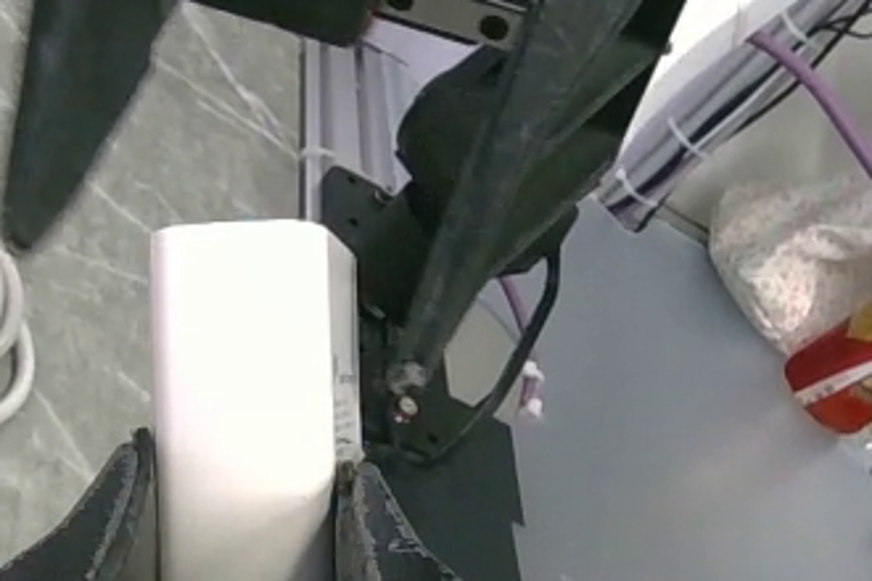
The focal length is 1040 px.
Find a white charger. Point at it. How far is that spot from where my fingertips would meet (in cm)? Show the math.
Where the fingertips would meet: pixel (261, 478), depth ≈ 14.9 cm
White charger: pixel (257, 328), depth ≈ 13.8 cm
Ahead = object depth − fingertip depth = 13.8 − 14.9 = -1.1 cm
Right of the fingertips ≈ 0.0 cm
Down from the fingertips ≈ -2.1 cm
Distance = √(ahead² + right² + down²) = √((-1.1)² + 0.0² + (-2.1)²) = 2.4 cm
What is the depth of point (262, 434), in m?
0.14
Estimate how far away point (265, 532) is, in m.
0.11
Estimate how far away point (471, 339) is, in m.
0.58
